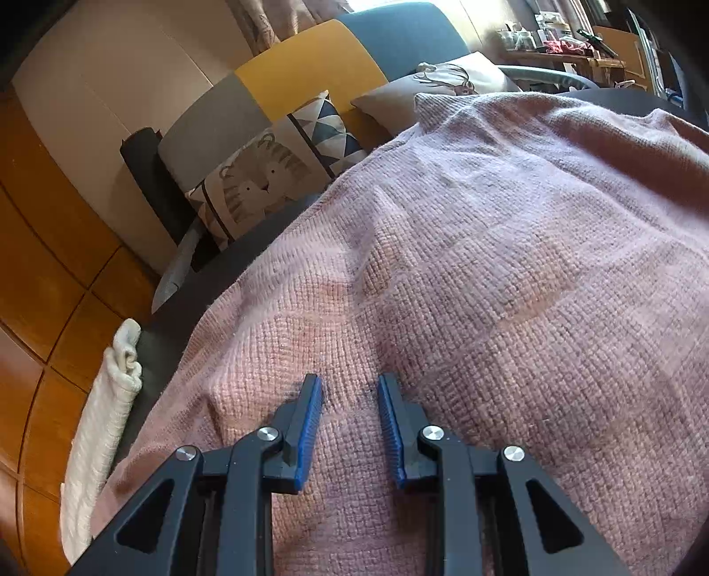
i need the depth for pixel (358, 177)
[m] Number only.
Answer:
0.266
How far is pixel (329, 539) to pixel (159, 353)? [m] Number only.
Answer:
0.336
Estimate the camera's range to pixel (159, 353). [m] Number only.
Answer:
0.301
